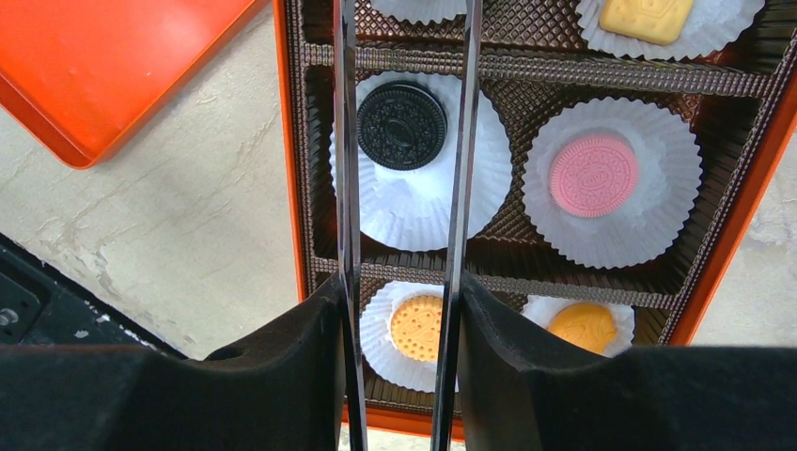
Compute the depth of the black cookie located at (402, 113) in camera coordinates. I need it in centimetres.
19.7 centimetres
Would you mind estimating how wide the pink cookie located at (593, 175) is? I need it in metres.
0.045 metres
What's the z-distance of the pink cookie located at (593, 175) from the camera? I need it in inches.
8.4 inches
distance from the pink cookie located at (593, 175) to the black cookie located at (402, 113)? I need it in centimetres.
10.4 centimetres
